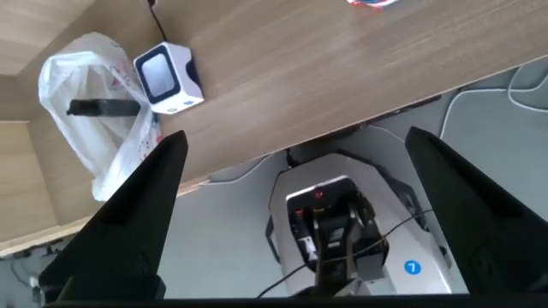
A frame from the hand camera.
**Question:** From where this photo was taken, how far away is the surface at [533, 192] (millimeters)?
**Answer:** 955 millimeters.

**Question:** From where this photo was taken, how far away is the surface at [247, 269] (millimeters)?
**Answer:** 1440 millimeters.

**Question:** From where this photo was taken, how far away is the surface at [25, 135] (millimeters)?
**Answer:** 820 millimeters.

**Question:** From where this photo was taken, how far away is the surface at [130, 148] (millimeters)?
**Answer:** 556 millimeters.

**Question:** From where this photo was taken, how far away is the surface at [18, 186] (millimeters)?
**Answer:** 773 millimeters.

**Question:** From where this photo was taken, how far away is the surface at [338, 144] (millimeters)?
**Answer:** 1197 millimeters.

